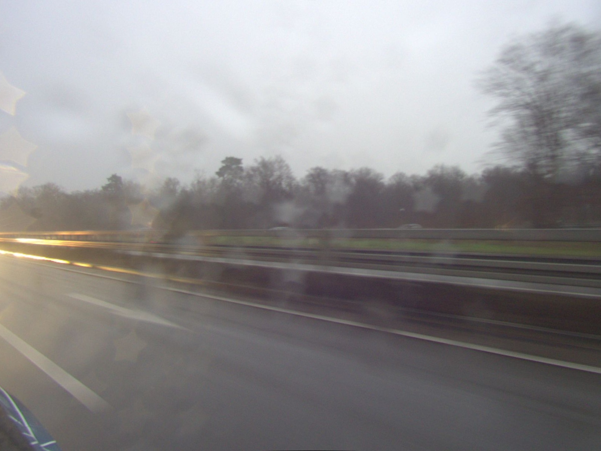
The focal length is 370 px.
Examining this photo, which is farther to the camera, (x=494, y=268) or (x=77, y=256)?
(x=77, y=256)

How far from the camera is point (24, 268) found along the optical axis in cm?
1617

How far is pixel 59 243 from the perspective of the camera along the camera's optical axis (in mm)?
22849

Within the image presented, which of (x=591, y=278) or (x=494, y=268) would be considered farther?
(x=494, y=268)

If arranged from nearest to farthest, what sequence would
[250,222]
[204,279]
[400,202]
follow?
[400,202] < [204,279] < [250,222]

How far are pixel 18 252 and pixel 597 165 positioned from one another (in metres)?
39.8

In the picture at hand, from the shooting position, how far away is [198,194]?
7638 cm

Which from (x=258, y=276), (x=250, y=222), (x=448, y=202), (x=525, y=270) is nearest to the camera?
(x=525, y=270)

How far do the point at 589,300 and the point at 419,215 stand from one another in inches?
119

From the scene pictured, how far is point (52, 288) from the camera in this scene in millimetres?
9854

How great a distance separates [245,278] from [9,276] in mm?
9050

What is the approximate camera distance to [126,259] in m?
17.0

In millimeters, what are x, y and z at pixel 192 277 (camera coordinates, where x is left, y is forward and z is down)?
(3059, 10801, 1429)

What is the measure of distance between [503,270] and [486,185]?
1.46m

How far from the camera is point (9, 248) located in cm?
3103

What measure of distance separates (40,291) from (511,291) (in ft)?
35.4

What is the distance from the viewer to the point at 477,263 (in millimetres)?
6241

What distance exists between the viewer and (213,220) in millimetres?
76827

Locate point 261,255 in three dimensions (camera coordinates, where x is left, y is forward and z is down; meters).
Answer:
(1.02, 10.07, 0.77)

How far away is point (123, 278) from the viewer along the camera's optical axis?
39.4 feet

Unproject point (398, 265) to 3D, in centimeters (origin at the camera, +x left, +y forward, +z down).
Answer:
(-193, 731, 76)

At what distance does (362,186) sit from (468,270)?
6873cm

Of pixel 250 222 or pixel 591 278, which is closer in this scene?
pixel 591 278
